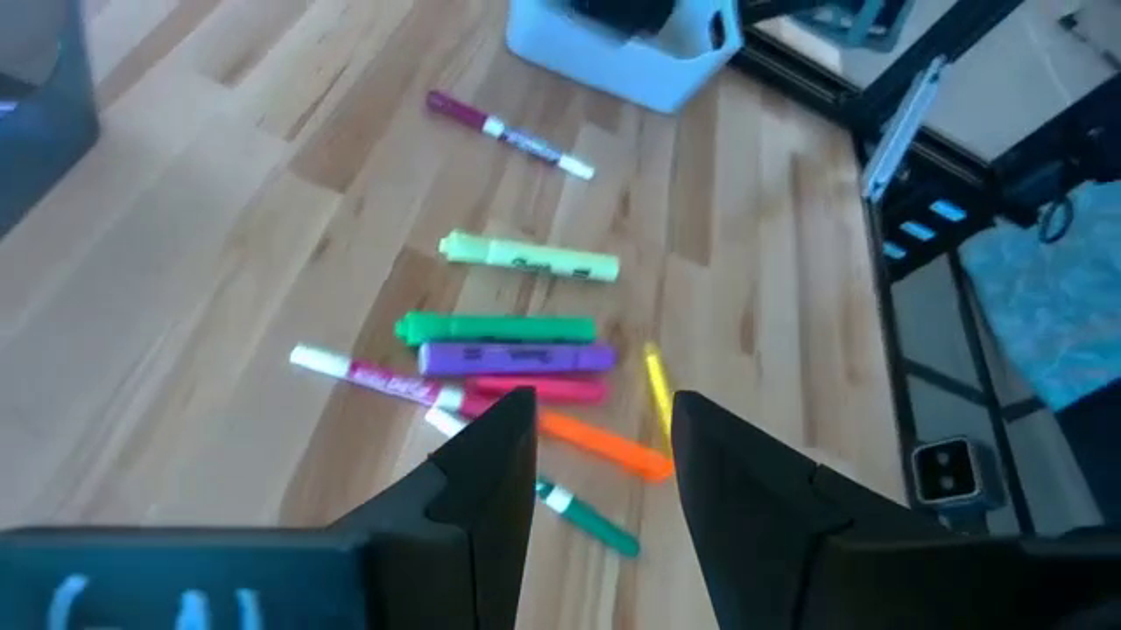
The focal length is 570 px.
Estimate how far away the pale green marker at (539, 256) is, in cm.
39.0
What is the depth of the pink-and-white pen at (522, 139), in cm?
42.6
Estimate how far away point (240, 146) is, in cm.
33.9
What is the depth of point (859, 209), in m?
0.592
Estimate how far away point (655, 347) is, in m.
0.391
